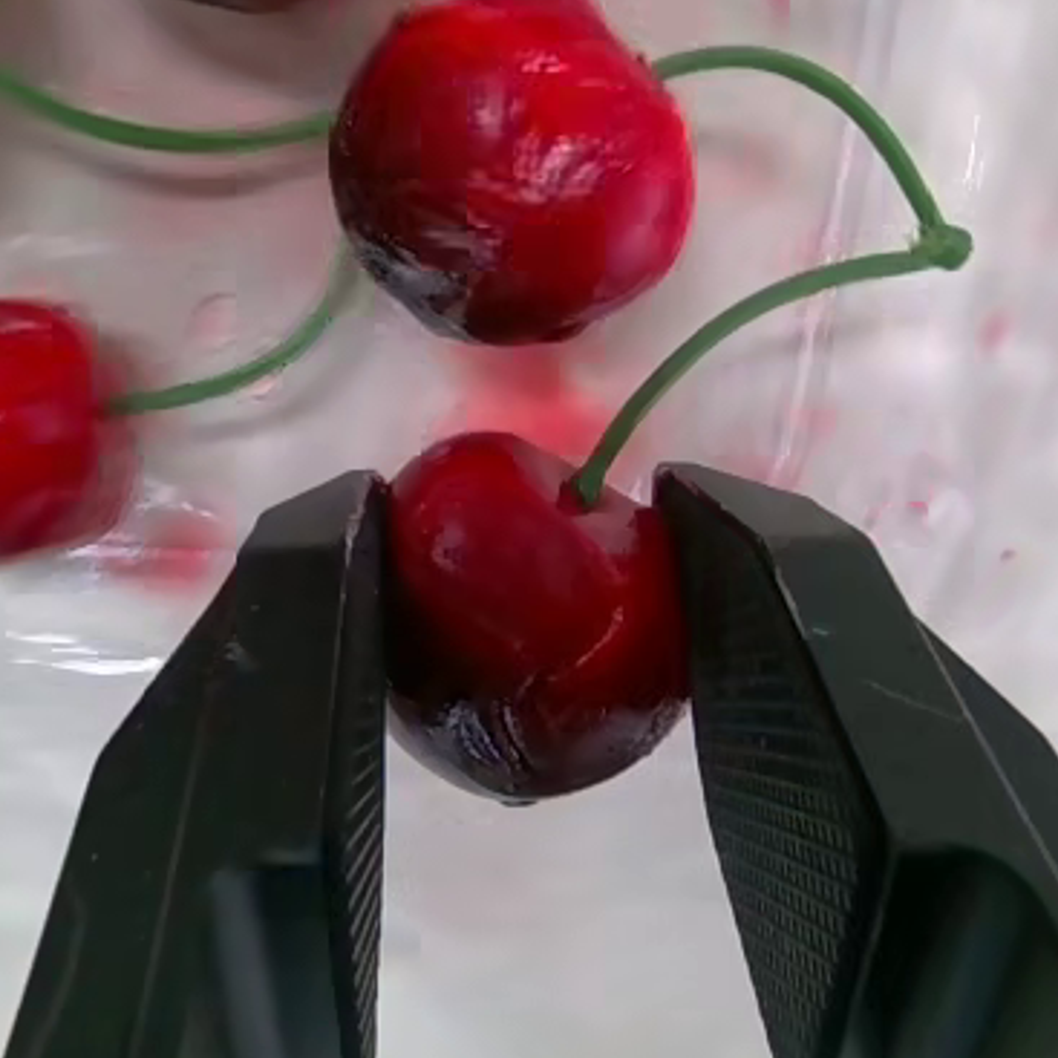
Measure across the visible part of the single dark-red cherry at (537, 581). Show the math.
Real size: about 2.9 cm
Opposite edges: (537, 448), (537, 799)
Size in the image = 799 - 448 = 351 px
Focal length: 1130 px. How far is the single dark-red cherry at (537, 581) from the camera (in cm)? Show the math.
Depth = focal length * real size / size in the image = 1130 * 2.9 / 351 = 9.3 cm
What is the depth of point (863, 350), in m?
0.125
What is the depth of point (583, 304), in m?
0.089
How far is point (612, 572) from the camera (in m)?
0.089
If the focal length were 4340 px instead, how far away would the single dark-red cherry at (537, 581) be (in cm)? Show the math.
Depth = focal length * real size / size in the image = 4340 * 2.9 / 351 = 35.9 cm
